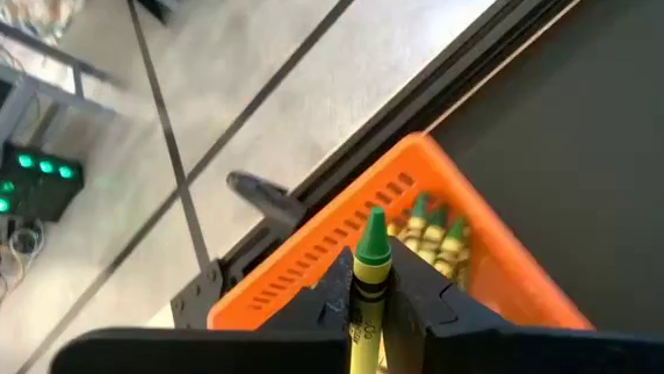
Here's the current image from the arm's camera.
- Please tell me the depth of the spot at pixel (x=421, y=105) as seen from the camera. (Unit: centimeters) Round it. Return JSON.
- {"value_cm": 20}
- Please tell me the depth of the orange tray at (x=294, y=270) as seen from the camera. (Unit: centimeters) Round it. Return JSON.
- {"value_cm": 19}
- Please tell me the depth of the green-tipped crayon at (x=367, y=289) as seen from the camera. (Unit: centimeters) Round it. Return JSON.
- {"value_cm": 9}
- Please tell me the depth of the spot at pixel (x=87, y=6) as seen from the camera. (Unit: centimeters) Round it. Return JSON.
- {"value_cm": 347}
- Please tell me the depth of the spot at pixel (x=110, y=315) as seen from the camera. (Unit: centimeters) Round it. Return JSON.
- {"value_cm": 181}
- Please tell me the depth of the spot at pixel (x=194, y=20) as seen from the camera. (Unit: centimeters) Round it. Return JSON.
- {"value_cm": 217}
